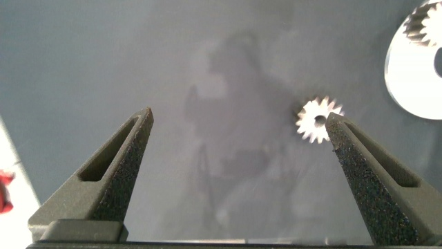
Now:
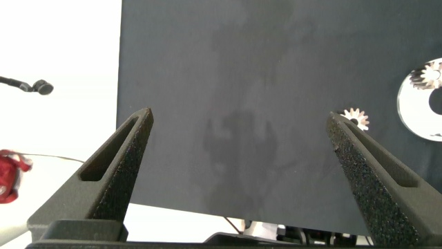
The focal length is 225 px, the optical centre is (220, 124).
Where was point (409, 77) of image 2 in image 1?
[402, 31]
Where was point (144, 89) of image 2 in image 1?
[30, 119]
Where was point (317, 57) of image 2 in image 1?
[256, 24]
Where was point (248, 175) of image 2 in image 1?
[198, 199]
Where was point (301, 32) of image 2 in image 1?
out of view
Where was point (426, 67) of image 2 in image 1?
[429, 13]
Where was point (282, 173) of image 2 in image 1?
[240, 191]
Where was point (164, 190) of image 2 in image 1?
hidden
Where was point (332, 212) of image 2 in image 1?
[310, 222]
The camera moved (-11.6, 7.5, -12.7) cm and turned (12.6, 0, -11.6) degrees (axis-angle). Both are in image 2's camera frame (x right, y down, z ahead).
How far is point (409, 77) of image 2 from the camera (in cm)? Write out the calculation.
In image 1: (402, 31)
Lens distortion: small
Corrected for the turn = (402, 31) rotated by (-12.6, 0, 11.6) degrees = (403, 120)
Parallax in y = 120 - 77 = 43 px
Pixels from centre = 120 - 124 = -4 px
Depth = (focal length · move down - pixels from centre · move ahead) / parallax = (225 · 7.5 - (-4) · (-12.7)) / 43 = (1687.5 - 50.8) / 43 = 1636.7 / 43 = 38.1 cm
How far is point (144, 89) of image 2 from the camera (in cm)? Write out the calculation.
In image 1: (30, 119)
Lens distortion: small
Corrected for the turn = (30, 119) rotated by (-12.6, 0, 11.6) degrees = (30, 130)
Parallax in x = 30 - 144 = -114 px
Pixels from centre = 30 - 220 = -190 px
Depth = (focal length · move right - pixels from centre · move ahead) / parallax = (225 · (-11.6) - (-190) · (-12.7)) / (-114) = (-2610 - 2413) / (-114) = -5023 / (-114) = 44.1 cm
